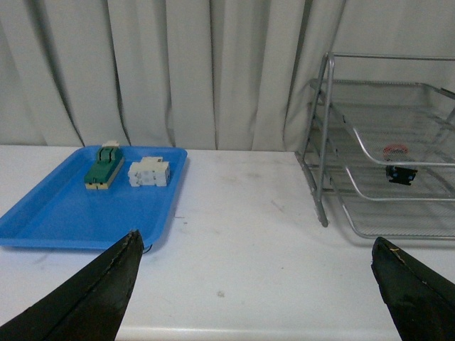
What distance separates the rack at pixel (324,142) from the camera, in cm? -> Depth: 49.4 centimeters.
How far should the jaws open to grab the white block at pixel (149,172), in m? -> 0.081 meters wide.
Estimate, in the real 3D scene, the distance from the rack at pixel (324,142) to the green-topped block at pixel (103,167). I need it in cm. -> They're about 44.1 centimeters apart.
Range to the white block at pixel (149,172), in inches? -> It's about 22.4 inches away.
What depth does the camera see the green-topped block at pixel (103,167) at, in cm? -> Approximately 59.1 centimeters.
